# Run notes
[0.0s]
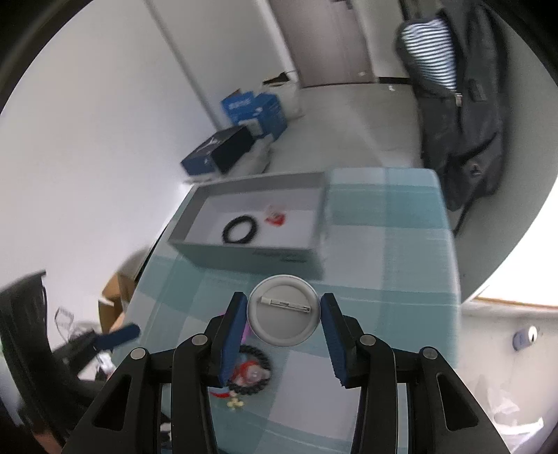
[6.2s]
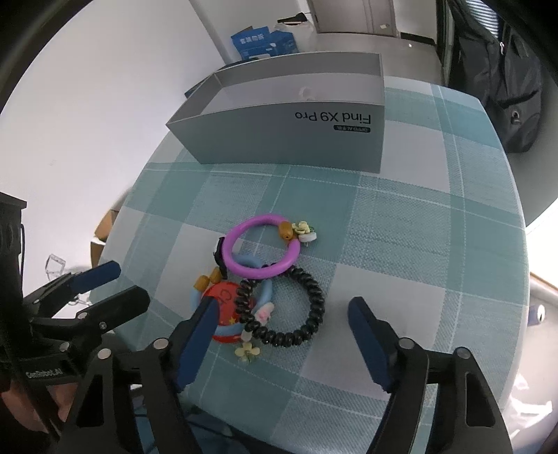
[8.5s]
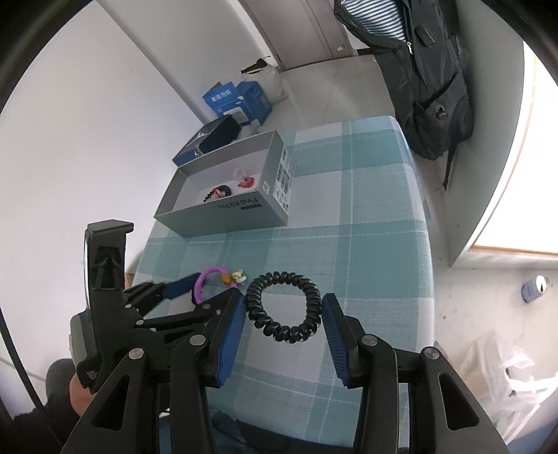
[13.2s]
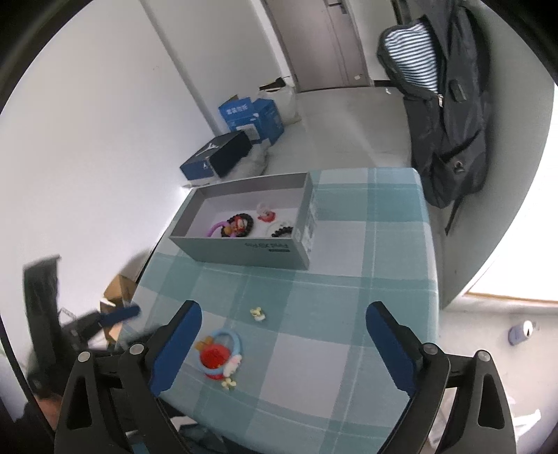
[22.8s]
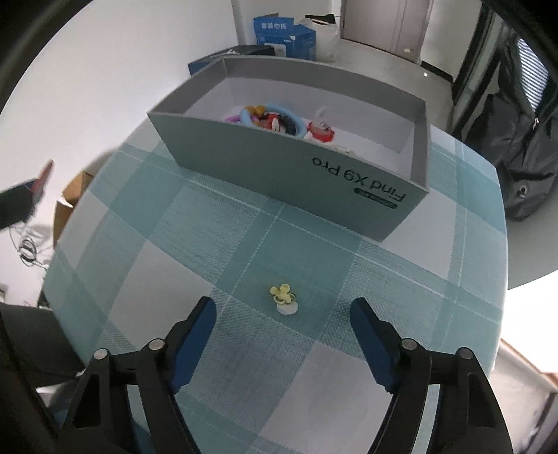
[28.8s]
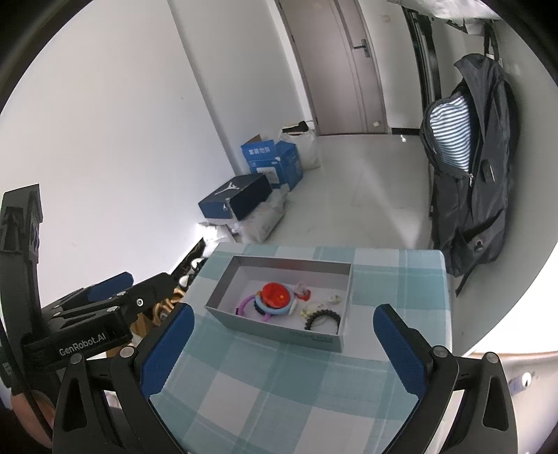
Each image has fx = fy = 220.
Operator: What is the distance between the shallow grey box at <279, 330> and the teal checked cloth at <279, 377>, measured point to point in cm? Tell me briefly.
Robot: Roughly 7.0 cm in a straight line.
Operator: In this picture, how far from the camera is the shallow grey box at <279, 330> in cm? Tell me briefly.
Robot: 23.4 cm or so.
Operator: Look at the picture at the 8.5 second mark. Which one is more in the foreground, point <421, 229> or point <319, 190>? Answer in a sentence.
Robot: It's point <421, 229>.
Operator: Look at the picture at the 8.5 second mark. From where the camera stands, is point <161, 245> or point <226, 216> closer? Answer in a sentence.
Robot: Point <226, 216> is nearer the lens.
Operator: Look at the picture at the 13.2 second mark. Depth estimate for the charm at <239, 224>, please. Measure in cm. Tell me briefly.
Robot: Close to 30.3 cm.
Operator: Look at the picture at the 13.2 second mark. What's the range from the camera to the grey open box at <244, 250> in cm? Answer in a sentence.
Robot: Its depth is about 23.7 cm.
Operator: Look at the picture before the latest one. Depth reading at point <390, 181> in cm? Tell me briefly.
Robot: About 8.6 cm from the camera.
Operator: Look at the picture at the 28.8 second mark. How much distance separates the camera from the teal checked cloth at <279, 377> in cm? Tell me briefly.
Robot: Roughly 23.5 cm from the viewpoint.
